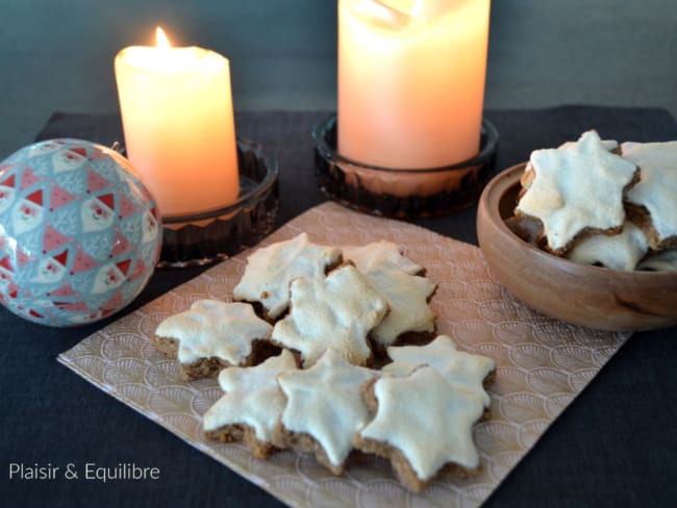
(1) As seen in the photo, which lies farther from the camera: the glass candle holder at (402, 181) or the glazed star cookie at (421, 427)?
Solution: glass candle holder
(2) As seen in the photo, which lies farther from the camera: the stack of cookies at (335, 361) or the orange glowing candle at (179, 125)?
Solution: orange glowing candle
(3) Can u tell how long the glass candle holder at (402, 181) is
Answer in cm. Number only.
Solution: 9.6
